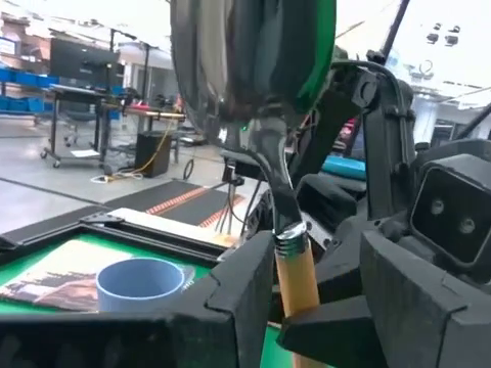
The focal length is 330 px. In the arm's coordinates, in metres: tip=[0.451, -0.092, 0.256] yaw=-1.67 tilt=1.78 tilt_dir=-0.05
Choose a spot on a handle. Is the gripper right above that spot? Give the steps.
Handle: at (295, 281)
Spot straight below the gripper: below the picture
Error right in the picture ~ -0.003 m
Error up in the picture ~ 0.016 m
Picture right, in the arm's axes = (cos(yaw), sin(yaw)) = (cos(-1.67), sin(-1.67)) = (-0.099, -0.995)
Picture up, in the arm's axes = (-sin(yaw), cos(yaw)) = (0.995, -0.099)
Move = error right * picture right + error up * picture up = -0.003 * (-0.099, -0.995) + 0.016 * (0.995, -0.099) = (0.016, 0.001) m
Goal = tip + move = (0.451, -0.092) + (0.016, 0.001) = (0.467, -0.091) m
Distance to move = sqrt(0.016**2 + 0.001**2) = 0.016 m
Lined up (within 0.02 m)? 0.016 < 0.02, so yes
